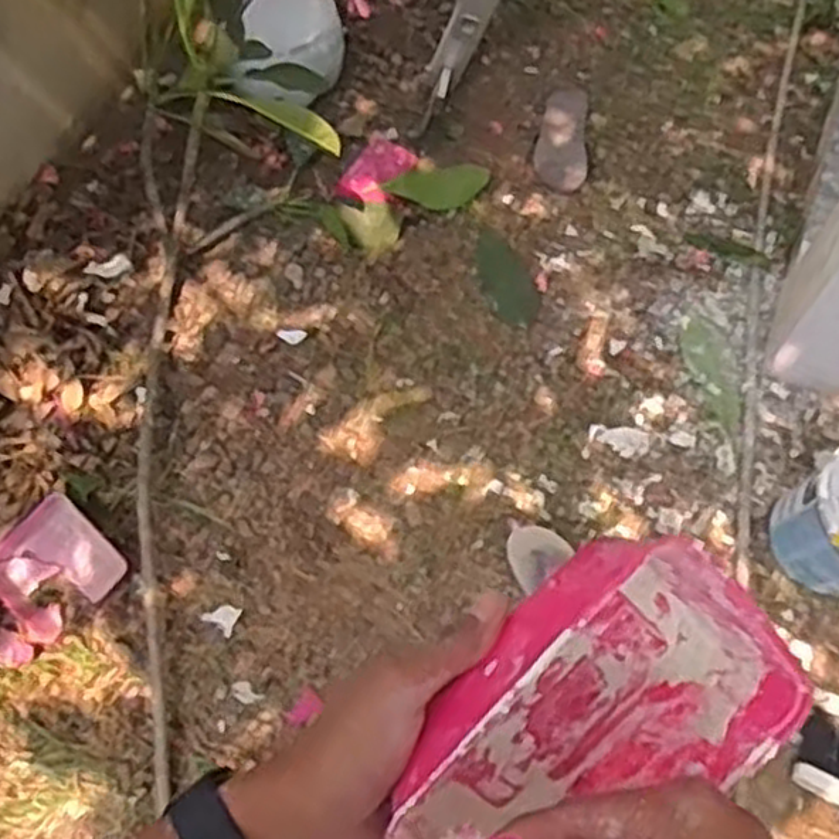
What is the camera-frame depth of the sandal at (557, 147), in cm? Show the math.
Edge pixels: (560, 89), (560, 192)
Physical size across the view: about 19.6 cm
Size in the image = 192 - 89 = 103 px
Focal length: about 980 px
Distance from the camera = focal length * physical size / size in the image = 980 * 19.6 / 103 = 186.5 cm
